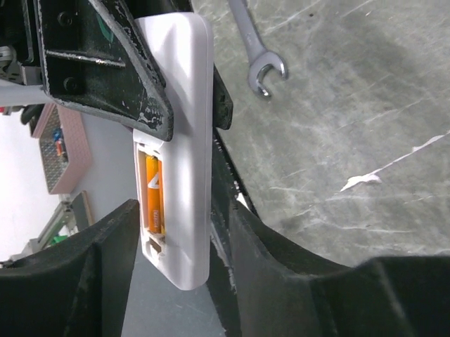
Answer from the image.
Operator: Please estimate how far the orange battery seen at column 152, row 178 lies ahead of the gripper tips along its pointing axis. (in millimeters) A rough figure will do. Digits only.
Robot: 7
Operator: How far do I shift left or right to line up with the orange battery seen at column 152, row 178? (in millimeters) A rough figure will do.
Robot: 14 to the left
